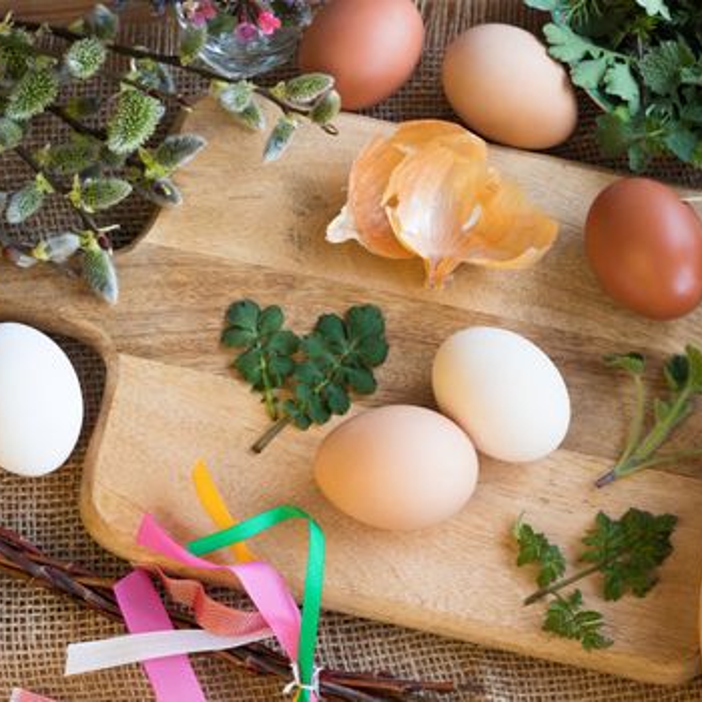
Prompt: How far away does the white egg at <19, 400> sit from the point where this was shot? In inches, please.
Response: That's 29.2 in.

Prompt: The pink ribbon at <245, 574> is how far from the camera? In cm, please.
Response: The camera is 73.7 cm from the pink ribbon at <245, 574>.

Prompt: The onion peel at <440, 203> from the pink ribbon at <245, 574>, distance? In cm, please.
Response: roughly 16.1 cm

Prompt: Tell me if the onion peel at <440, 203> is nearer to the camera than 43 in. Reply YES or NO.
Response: YES

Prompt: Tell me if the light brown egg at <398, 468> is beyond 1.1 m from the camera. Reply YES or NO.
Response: NO

